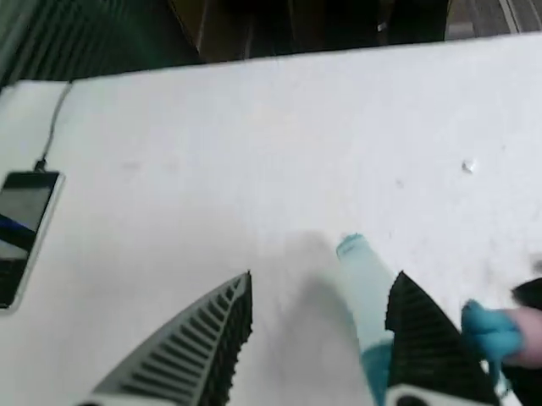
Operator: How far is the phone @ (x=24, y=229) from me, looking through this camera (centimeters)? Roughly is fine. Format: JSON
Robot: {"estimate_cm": 43}
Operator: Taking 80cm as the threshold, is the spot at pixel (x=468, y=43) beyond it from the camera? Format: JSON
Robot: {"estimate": false}
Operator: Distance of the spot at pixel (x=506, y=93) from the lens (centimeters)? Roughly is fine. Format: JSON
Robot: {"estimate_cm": 39}
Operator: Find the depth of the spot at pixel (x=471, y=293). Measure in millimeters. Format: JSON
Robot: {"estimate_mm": 323}
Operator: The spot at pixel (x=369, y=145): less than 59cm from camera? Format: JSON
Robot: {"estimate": true}
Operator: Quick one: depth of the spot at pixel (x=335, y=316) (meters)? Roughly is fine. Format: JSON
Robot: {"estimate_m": 0.33}
